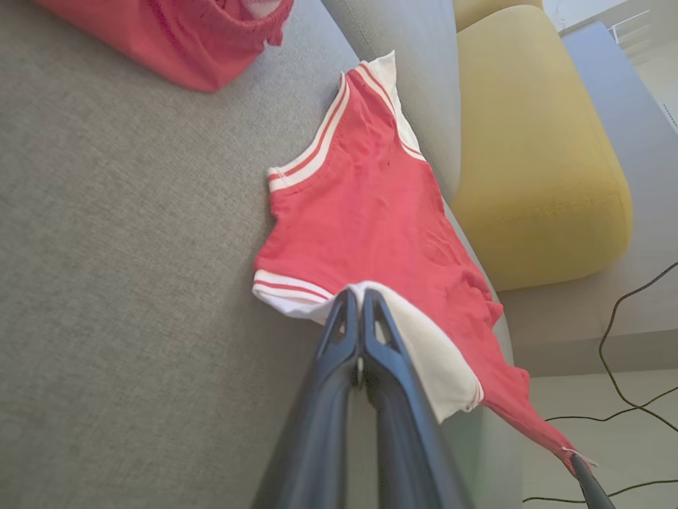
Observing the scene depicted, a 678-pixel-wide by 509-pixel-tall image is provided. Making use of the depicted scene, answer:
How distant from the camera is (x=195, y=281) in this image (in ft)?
0.588

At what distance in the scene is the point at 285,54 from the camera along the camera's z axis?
0.911 ft

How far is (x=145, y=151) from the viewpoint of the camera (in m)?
0.171

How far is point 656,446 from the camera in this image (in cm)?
72.8

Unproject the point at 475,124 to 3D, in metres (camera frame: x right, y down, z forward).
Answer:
(0.395, -0.375, 0.987)

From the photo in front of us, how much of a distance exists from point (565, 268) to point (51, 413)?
0.979 metres

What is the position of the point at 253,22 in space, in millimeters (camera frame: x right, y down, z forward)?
(-45, -122, 187)

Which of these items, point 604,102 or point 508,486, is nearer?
point 508,486

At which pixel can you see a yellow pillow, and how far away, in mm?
(534, 141), 827 mm

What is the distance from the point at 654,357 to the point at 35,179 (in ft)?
3.772

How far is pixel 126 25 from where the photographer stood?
0.158 meters

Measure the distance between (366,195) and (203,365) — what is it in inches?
7.28

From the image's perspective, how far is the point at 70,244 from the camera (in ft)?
0.467

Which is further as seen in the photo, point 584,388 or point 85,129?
point 584,388

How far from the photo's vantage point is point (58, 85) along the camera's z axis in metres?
0.148

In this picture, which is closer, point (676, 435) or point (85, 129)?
point (85, 129)

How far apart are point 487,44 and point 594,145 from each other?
0.699 metres

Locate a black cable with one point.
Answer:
(603, 347)

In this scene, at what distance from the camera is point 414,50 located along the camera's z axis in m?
0.681
